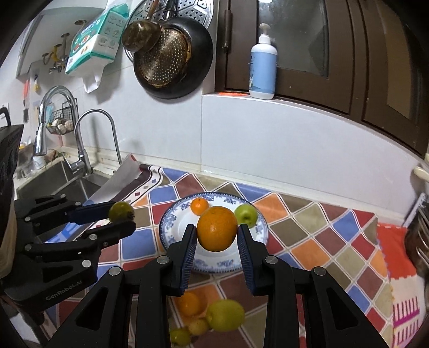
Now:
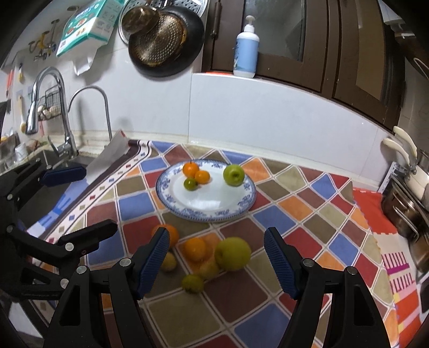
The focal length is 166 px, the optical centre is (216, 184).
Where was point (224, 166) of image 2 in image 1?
[238, 202]
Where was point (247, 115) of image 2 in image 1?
[265, 144]
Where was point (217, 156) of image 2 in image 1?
[231, 189]
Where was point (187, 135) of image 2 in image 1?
[199, 163]
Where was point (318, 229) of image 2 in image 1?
hidden
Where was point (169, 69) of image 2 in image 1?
[176, 91]
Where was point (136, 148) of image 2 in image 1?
[148, 173]
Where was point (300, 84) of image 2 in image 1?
[326, 105]
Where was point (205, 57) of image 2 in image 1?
[218, 75]
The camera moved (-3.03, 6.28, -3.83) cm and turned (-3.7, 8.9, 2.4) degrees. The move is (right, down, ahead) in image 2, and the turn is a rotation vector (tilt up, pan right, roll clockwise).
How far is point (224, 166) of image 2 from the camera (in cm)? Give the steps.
Same point in image 1: (238, 202)
Lens distortion: small
Without the rotation = (238, 202) rotated by (3.7, -8.9, -2.4) degrees = (213, 191)
Shift in y = 191 - 166 = 25 px
Pixels from centre = 191 - 184 = 7 px
Depth = (focal length × move down - pixels from centre × move ahead) / shift = (166 × 6.28 - 7 × (-3.83)) / 25 = (1042.48 - (-26.81)) / 25 = 1069.29 / 25 = 42.8 cm
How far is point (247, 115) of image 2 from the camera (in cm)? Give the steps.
Same point in image 1: (265, 144)
Lens distortion: too large to triangulate
Depth ≈ 40.2 cm
